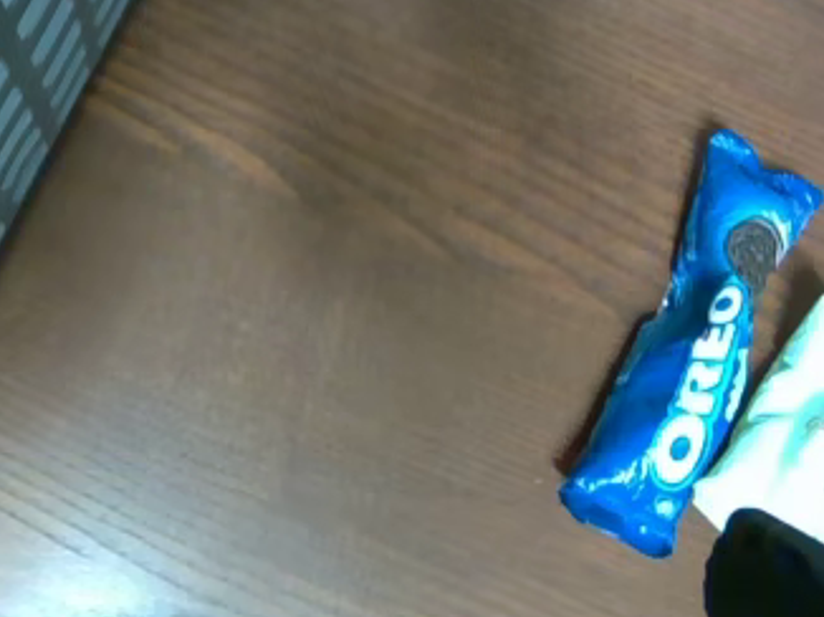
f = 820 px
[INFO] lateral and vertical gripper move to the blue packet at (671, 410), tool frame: right: 150 millimeters / down: 134 millimeters
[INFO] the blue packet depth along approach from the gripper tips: 210 millimeters
